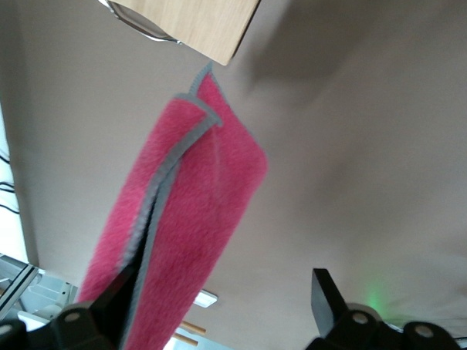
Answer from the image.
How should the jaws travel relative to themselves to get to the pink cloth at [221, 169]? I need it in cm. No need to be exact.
1 centimetre left; 6 centimetres up; 3 centimetres forward.
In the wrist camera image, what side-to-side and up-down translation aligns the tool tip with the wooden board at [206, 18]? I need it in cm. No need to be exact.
4 centimetres left; 21 centimetres up.
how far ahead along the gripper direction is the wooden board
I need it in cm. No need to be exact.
Approx. 20 centimetres.
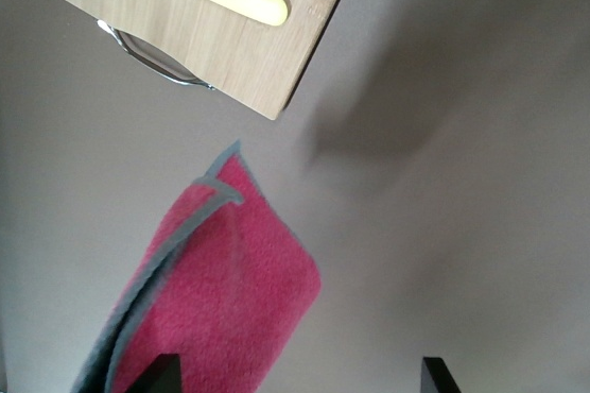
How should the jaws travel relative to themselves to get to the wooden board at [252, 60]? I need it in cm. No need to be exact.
5 centimetres left; 17 centimetres up; 20 centimetres forward.
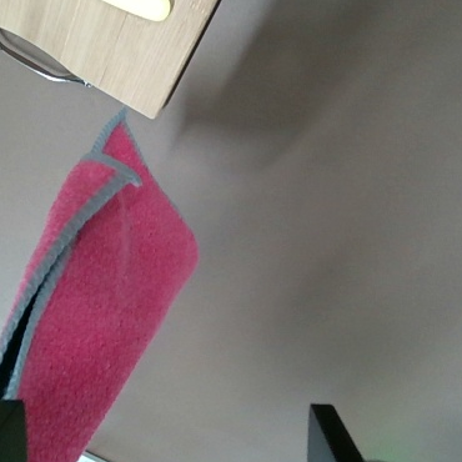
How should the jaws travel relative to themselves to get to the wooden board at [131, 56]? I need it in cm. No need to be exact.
4 centimetres left; 18 centimetres up; 24 centimetres forward.
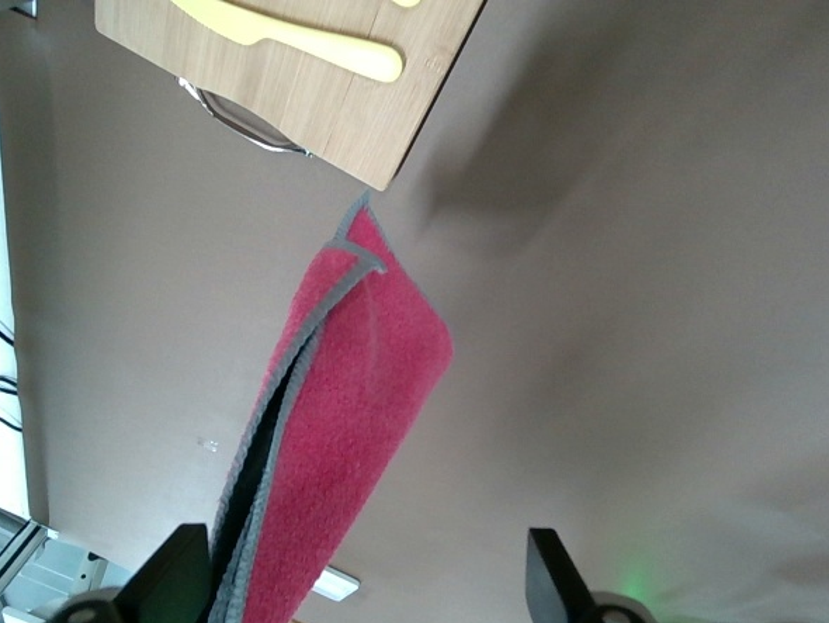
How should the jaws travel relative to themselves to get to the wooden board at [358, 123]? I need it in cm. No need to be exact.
2 centimetres left; 19 centimetres up; 25 centimetres forward.
